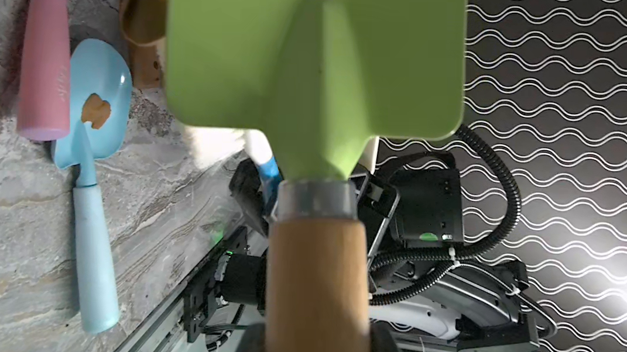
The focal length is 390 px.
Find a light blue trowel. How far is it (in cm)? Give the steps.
Pixel: (98, 68)
Opposite edges: (81, 320), (96, 39)
Size in the image = √((96 - 81)² + (320 - 39)²) = 281 px
Real size ≈ 19.3 cm
Distance = focal length · real size / size in the image = 390 · 19.3 / 281 = 26.8 cm
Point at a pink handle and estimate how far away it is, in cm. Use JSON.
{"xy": [43, 92], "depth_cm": 22.2}
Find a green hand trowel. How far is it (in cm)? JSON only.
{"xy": [317, 19], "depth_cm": 9.6}
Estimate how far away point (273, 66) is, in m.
0.096
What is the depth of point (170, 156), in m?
0.422
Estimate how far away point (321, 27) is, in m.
0.096
